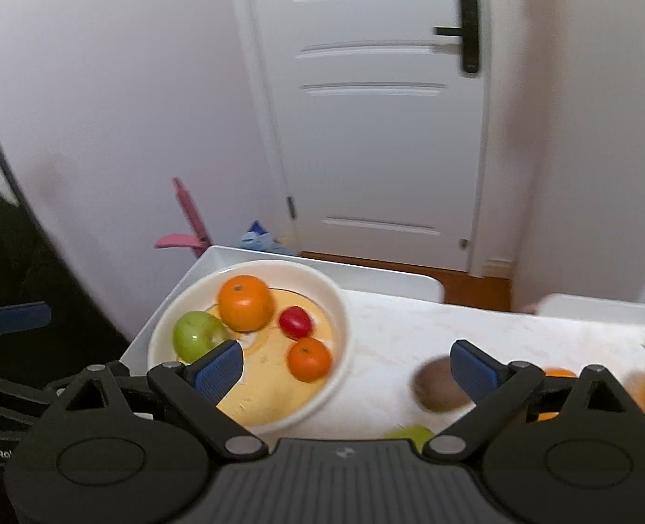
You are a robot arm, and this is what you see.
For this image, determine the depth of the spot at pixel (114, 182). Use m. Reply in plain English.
It's roughly 0.725 metres from the lens.
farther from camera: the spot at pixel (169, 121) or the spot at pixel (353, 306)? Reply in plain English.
Probably the spot at pixel (169, 121).
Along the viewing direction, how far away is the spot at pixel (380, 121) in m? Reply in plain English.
I'd say 1.106 metres.
